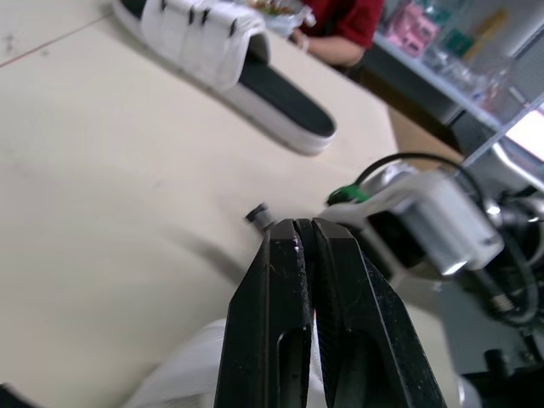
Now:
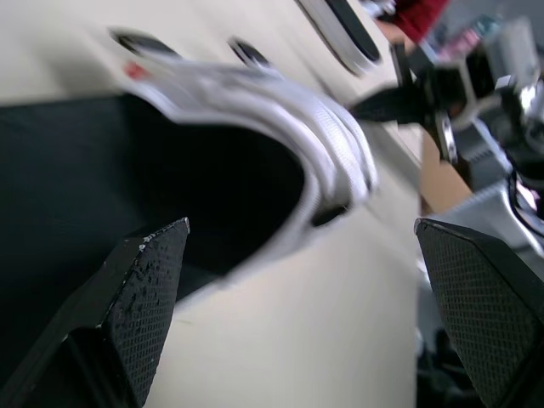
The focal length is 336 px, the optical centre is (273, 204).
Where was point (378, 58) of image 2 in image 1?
[332, 128]
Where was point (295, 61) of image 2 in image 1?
[238, 197]
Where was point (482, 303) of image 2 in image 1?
on the gripper
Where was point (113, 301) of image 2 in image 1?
on the gripper
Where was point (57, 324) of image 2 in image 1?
on the gripper
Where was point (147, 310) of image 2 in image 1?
on the gripper
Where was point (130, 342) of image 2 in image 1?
on the gripper
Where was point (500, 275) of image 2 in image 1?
on the gripper
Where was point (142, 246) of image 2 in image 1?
on the gripper
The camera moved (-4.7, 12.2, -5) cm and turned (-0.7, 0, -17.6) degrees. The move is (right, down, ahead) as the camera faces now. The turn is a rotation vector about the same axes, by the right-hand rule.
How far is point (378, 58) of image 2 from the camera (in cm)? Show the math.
Match in image 1: (332, 128)
Lens distortion: small
Without the rotation = (332, 128) rotated by (0.7, 0, 17.6) degrees = (353, 145)
Parallax in y = 145 - 58 = 87 px
Pixels from centre = 145 - 204 = -59 px
Depth = (focal length * move down - pixels from centre * move ahead) / parallax = (336 * 12.2 - (-59) * (-5)) / 87 = (4099.2 - 295) / 87 = 3804.2 / 87 = 43.7 cm
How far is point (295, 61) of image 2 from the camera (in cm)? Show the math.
Match in image 1: (238, 197)
Lens distortion: small
Without the rotation = (238, 197) rotated by (0.7, 0, 17.6) degrees = (242, 183)
Parallax in y = 183 - 61 = 122 px
Pixels from centre = 183 - 204 = -21 px
Depth = (focal length * move down - pixels from centre * move ahead) / parallax = (336 * 12.2 - (-21) * (-5)) / 122 = (4099.2 - 105) / 122 = 3994.2 / 122 = 32.7 cm
